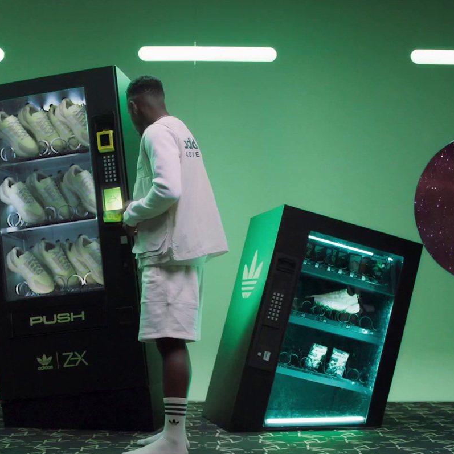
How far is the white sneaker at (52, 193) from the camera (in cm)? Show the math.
Edge pixels: (33, 172), (65, 219)
Physical size parallel to the image plane ≈ 35.9 cm
Apparent size = √((65 − 33)² + (219 − 172)²) = 57 px
Focal length ≈ 690 px
Distance = focal length × physical size ÷ apparent size = 690 × 35.9 ÷ 57 = 434.6 cm
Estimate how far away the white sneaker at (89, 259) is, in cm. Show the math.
Edge pixels: (83, 235), (102, 285)
Physical size parallel to the image plane ≈ 32.7 cm
Apparent size = √((102 − 83)² + (285 − 235)²) = 53 px
Distance = focal length × physical size ÷ apparent size = 690 × 32.7 ÷ 53 = 425.7 cm
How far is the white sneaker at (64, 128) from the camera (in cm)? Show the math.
Edge pixels: (49, 105), (75, 149)
Physical size parallel to the image plane ≈ 31.4 cm
Apparent size = √((75 − 49)² + (149 − 105)²) = 51 px
Distance = focal length × physical size ÷ apparent size = 690 × 31.4 ÷ 51 = 424.8 cm
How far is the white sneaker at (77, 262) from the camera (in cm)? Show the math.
Edge pixels: (66, 241), (89, 284)
Physical size parallel to the image plane ≈ 30.0 cm
Apparent size = √((89 − 66)² + (284 − 241)²) = 49 px
Distance = focal length × physical size ÷ apparent size = 690 × 30.0 ÷ 49 = 422.4 cm
